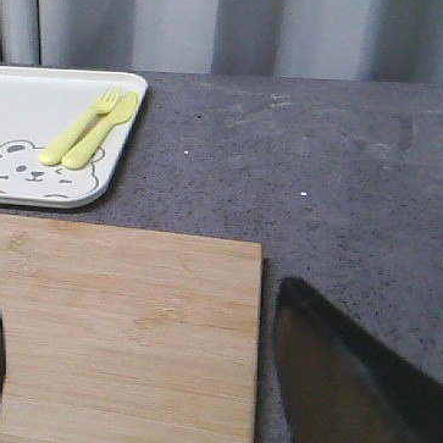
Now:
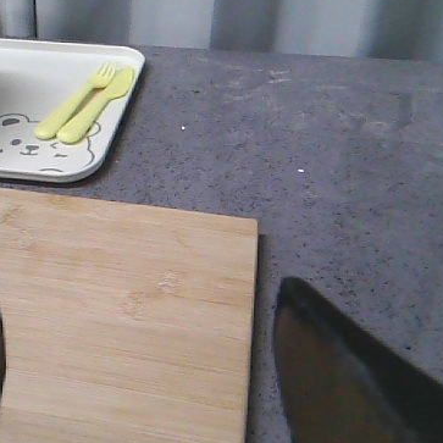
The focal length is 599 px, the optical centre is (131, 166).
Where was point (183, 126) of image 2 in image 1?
[186, 150]
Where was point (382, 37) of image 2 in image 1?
[382, 60]
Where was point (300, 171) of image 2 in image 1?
[303, 194]
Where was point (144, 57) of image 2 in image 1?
[147, 83]
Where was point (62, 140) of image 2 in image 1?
[67, 166]
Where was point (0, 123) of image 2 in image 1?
[6, 150]
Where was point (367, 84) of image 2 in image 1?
[368, 107]
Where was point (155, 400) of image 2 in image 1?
[161, 427]
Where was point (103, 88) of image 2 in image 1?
[106, 114]
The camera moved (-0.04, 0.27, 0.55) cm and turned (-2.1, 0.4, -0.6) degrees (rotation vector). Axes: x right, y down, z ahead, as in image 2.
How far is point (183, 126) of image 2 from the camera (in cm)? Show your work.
In image 1: (186, 150)
Lens distortion: small
Corrected for the turn = (186, 150) rotated by (2.1, -0.4, 0.6) degrees = (182, 129)
Shift in y = 129 - 126 = 3 px, too small to triangulate
Depth by eye ≈ 56.5 cm
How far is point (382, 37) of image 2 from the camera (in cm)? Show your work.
In image 1: (382, 60)
Lens distortion: small
Corrected for the turn = (382, 60) rotated by (2.1, -0.4, 0.6) degrees = (380, 40)
Shift in y = 40 - 37 = 3 px, too small to triangulate
Depth by eye ≈ 69.6 cm
